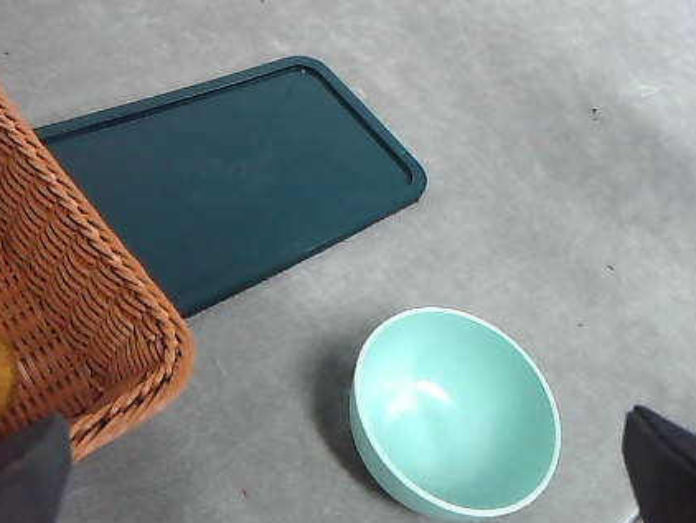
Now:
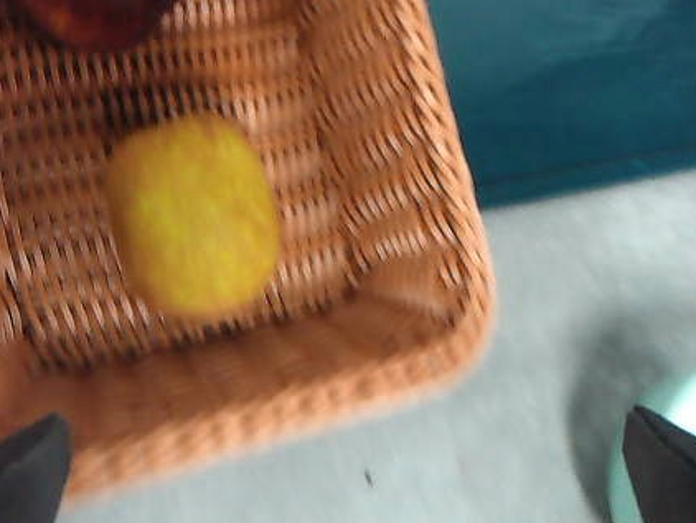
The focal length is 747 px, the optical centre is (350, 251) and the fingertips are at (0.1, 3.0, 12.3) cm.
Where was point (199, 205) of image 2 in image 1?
out of view
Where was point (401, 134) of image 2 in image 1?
[84, 261]
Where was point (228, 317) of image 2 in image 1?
out of view
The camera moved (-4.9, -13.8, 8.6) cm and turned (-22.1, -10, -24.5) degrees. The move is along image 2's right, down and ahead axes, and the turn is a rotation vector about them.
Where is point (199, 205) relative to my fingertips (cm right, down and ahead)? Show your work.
In image 1: out of view, so can't triangulate
Depth by eye: about 24.9 cm
Right of the camera = (x - centre x) * depth / focal length = (199 - 350) * 24.9 / 747 = -5.0 cm
Down from the camera = (y - centre y) * depth / focal length = (205 - 251) * 24.9 / 747 = -1.5 cm
From the fingertips = (right, down, depth) - fingertips = (-5.0, -1.5, 24.9) - (0.1, 3.0, 12.3) = (-5.1, -4.5, 12.6) cm
Between the fingers? no
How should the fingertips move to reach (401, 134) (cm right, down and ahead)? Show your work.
In image 1: (84, 261)
Lens distortion: small
Without the rotation = (84, 261) rotated by (22.1, 10, 24.5) degrees = (287, -119)
Shift in y = -119 - 134 = -253 px
Pixels from centre = -119 - 251 = -370 px
Depth = (focal length * move down - pixels from centre * move ahead) / shift = (747 * (-13.8) - (-370) * 8.6) / (-253) = (-10308.6 - (-3182)) / (-253) = -7126.6 / (-253) = 28.2 cm
Right of the camera = (x - centre x) * depth / focal length = (401 - 350) * 28.2 / 747 = 1.9 cm
Down from the camera = (y - centre y) * depth / focal length = (134 - 251) * 28.2 / 747 = -4.4 cm
From the fingertips = (right, down, depth) - fingertips = (1.9, -4.4, 28.2) - (0.1, 3.0, 12.3) = (1.8, -7.4, 15.9) cm
Between the fingers? no
